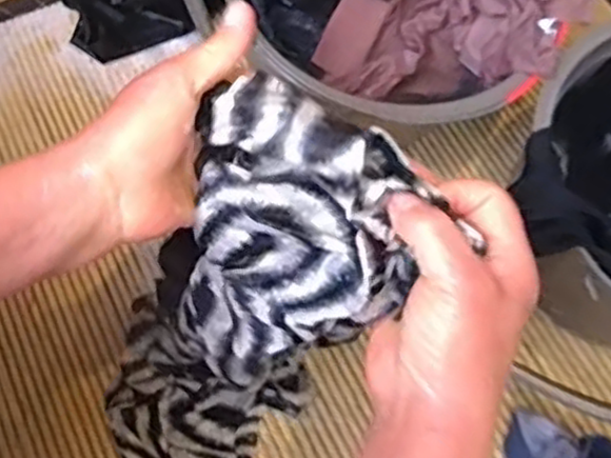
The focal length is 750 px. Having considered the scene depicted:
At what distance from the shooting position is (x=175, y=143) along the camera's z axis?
0.35 m

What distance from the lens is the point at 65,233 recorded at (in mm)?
337

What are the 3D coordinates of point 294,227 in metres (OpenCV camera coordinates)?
(-0.007, -0.002, 0.381)

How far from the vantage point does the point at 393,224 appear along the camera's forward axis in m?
0.38

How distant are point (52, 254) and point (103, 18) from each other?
1.528 feet

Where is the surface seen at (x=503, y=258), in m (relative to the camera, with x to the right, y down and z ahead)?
(0.086, 0.010, 0.378)

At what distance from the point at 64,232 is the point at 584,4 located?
0.47 m

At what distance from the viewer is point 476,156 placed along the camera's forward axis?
2.565ft

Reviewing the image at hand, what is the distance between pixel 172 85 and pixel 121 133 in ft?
0.11

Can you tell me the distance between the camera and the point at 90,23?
0.73m

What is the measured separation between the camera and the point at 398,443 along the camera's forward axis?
1.177 ft

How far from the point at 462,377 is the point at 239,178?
0.13m

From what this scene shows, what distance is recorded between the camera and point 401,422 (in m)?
0.36

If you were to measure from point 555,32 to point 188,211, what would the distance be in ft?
1.17

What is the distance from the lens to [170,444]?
2.034ft

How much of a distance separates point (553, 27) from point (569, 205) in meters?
0.14

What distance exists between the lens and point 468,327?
0.35m

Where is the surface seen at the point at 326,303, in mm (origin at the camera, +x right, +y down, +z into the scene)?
(7, 35, 399)
